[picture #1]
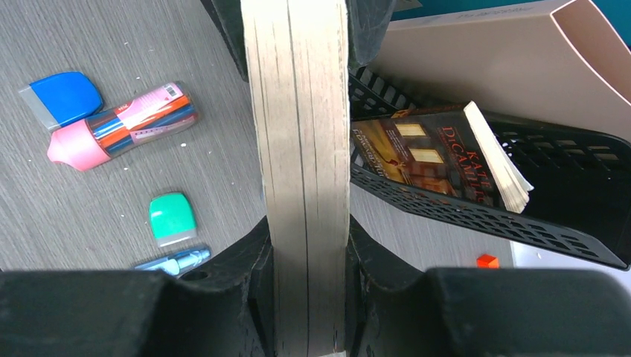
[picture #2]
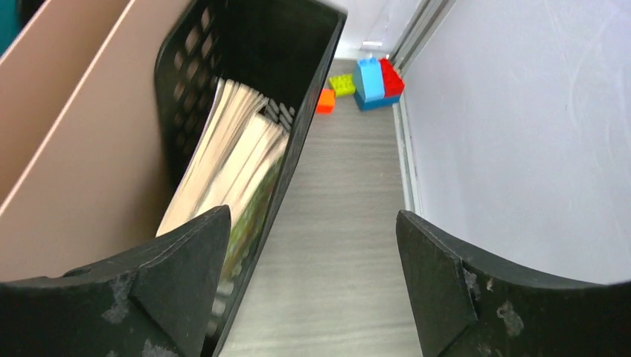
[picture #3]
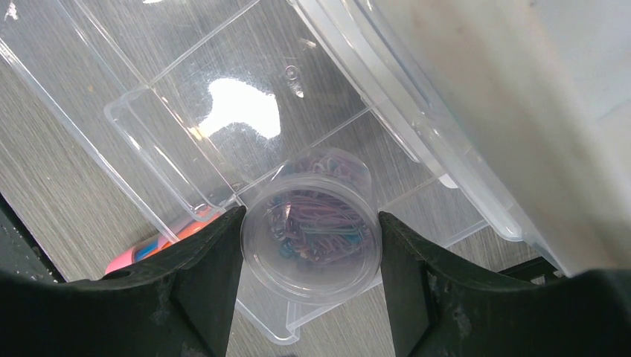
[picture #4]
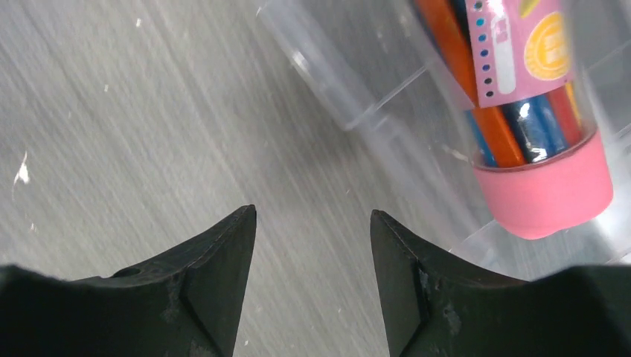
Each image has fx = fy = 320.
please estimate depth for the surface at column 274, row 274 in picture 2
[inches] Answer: ~16.1 inches
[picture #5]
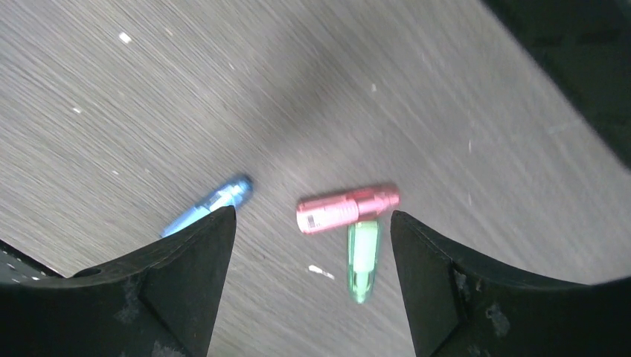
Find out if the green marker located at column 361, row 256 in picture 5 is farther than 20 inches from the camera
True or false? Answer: false
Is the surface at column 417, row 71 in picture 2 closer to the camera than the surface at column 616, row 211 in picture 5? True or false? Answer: false
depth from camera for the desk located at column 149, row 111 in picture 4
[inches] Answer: ~8.1 inches
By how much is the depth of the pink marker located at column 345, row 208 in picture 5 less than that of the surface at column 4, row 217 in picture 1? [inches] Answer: 1.5 inches
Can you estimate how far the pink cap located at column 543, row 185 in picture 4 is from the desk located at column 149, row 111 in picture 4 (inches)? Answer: ~9.0 inches
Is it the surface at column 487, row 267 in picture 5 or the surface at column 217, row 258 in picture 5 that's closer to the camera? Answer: the surface at column 487, row 267 in picture 5
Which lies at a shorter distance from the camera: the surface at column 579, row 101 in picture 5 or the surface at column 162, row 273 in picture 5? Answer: the surface at column 162, row 273 in picture 5
